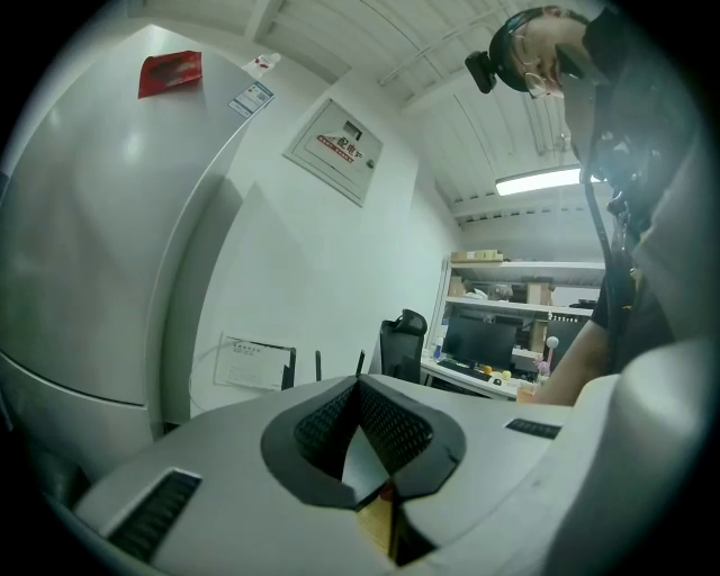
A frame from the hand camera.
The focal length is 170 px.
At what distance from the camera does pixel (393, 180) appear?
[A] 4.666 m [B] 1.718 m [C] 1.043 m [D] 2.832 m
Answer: [C] 1.043 m
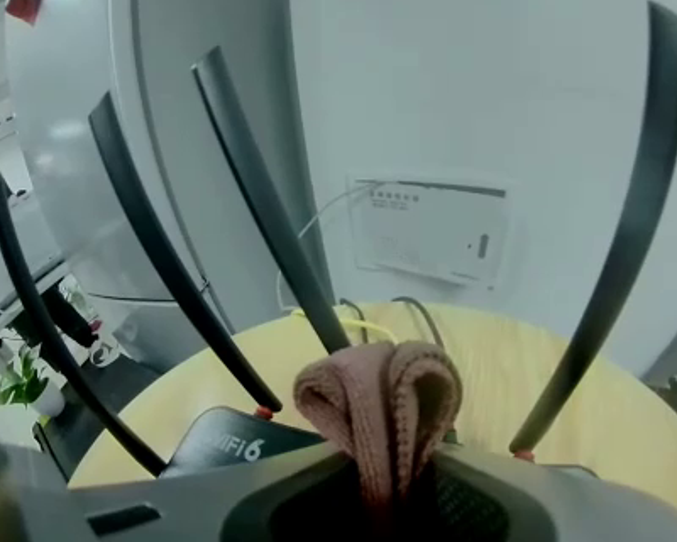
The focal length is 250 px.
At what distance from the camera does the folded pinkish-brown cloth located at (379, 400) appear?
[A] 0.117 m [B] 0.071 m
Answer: [B] 0.071 m
